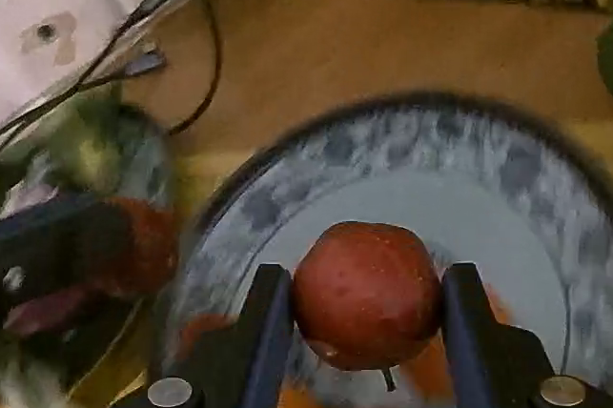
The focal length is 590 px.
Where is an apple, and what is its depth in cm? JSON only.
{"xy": [366, 288], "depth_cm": 11.0}
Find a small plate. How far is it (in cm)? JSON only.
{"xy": [493, 189], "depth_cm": 20.1}
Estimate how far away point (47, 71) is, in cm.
36.4
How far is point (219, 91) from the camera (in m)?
0.316
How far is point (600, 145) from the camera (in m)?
0.202
